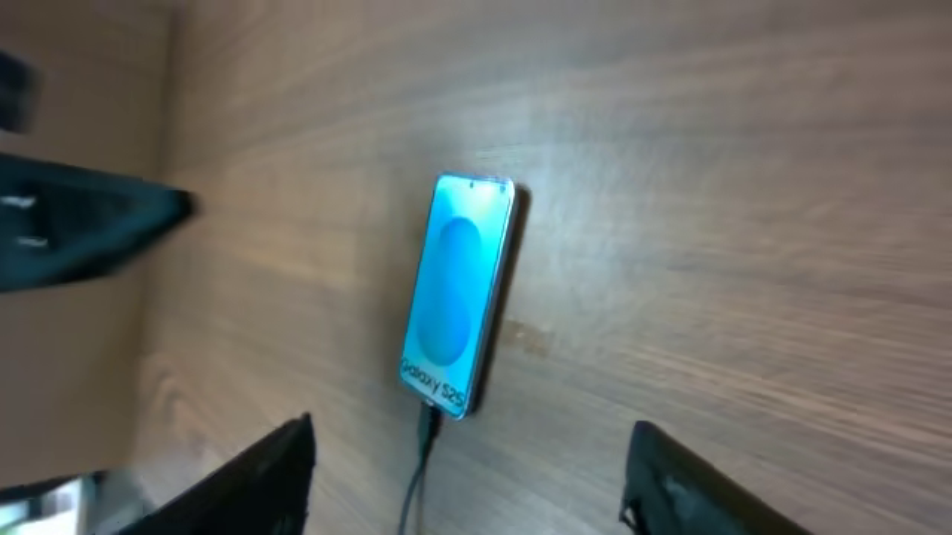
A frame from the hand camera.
1. How big is the phone located at <467, 238> along its longest side?
I'd say 14.4 centimeters.
2. Checking: how far is the phone located at <467, 238> from my camera right now?
About 29.2 centimeters.
